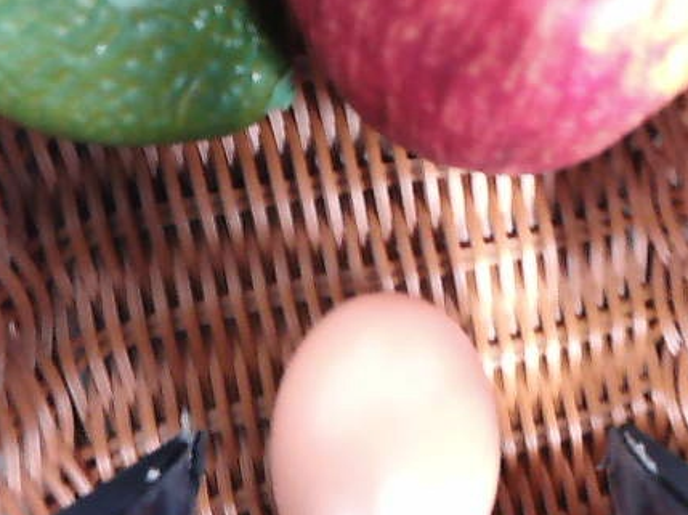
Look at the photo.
Prompt: is there a green fruit here
(yes/no)
Response: yes

Prompt: Determine whether the spot at (183, 483) or the spot at (451, 252) is closer to the camera.
Response: spot at (183, 483)

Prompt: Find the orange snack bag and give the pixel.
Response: no orange snack bag in this image

Prompt: The spot at (502, 246) nearer to the lens than the red-yellow apple at (523, 20)? (yes/no)
Response: no

Prompt: How far is the spot at (74, 228) from where the picture was taken? Give it in m.
Response: 0.155

Prompt: Give a pixel on a pale egg, and its distance along the optical axis in m.
Response: (385, 443), 0.122m

